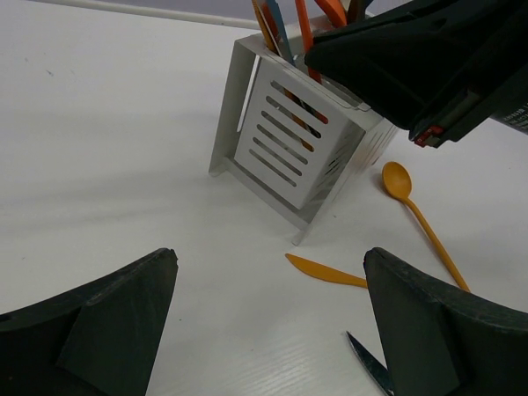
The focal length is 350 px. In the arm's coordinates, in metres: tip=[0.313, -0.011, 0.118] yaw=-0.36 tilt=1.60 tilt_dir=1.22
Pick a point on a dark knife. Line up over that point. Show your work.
Dark knife: at (372, 365)
Going straight down, the gripper lands at: (228, 345)
Gap right in the picture ≈ 0.107 m
Gap up in the picture ≈ -0.004 m
Picture right, in the arm's axes = (cos(yaw), sin(yaw)) = (cos(-0.36), sin(-0.36)) = (0.936, -0.352)
Picture up, in the arm's axes = (-sin(yaw), cos(yaw)) = (0.352, 0.936)
Move = gap right × picture right + gap up × picture up = 0.107 × (0.936, -0.352) + (-0.004) × (0.352, 0.936) = (0.099, -0.041) m
Target = tip + move = (0.313, -0.011) + (0.099, -0.041) = (0.412, -0.052) m
Distance to move = √(0.099² + (-0.041)²) = 0.107 m
Already lined up (within 0.02 m)? 0.107 ≥ 0.02, so no
